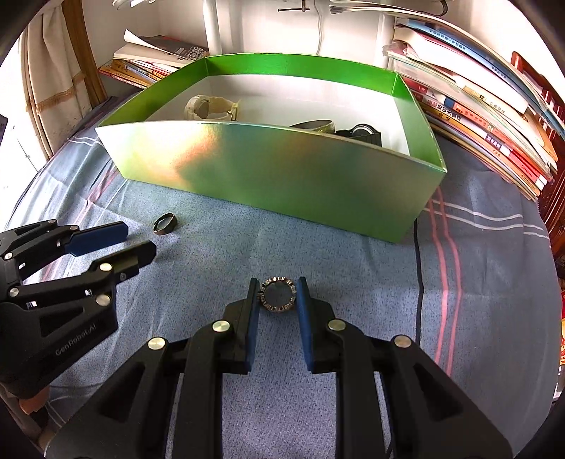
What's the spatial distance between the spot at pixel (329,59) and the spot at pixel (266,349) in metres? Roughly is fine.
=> Approximately 0.30 m.
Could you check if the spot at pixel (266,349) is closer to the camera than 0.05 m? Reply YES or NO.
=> NO.
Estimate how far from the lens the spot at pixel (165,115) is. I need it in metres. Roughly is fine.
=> Approximately 0.22 m.
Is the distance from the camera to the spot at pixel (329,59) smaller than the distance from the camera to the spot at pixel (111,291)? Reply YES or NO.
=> NO.
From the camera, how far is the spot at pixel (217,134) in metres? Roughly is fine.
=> Approximately 0.11 m.
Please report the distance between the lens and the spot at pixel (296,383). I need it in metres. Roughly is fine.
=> Approximately 0.10 m.
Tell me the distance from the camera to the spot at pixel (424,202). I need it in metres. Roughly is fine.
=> Approximately 0.10 m.
